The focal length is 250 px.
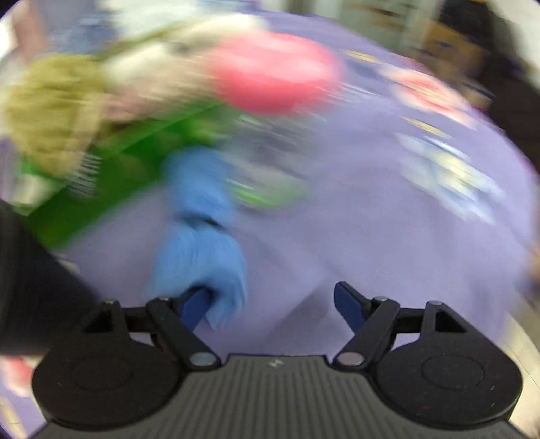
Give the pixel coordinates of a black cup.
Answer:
[30,287]

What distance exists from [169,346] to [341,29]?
1.988 ft

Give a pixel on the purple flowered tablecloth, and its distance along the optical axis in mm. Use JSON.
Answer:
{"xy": [354, 236], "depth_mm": 186}

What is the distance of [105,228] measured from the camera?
0.571ft

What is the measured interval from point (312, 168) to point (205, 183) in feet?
0.317

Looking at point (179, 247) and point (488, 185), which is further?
point (488, 185)

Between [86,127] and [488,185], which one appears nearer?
[86,127]

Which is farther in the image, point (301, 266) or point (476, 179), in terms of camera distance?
point (476, 179)

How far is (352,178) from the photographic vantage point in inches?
8.43

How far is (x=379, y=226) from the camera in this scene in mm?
191

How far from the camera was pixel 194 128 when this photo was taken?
0.578 ft

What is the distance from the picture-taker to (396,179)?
8.57 inches

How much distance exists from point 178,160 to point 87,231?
0.103m

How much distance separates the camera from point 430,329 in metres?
0.067

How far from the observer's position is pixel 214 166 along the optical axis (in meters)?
0.174

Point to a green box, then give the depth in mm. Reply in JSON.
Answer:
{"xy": [111, 169], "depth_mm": 151}

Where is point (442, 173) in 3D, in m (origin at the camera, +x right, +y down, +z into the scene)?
(0.176, -0.055, 0.226)

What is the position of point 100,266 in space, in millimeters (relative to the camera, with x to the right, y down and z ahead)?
(-137, 33, 158)

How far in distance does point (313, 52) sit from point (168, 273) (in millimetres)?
138

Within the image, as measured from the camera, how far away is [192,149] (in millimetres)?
183
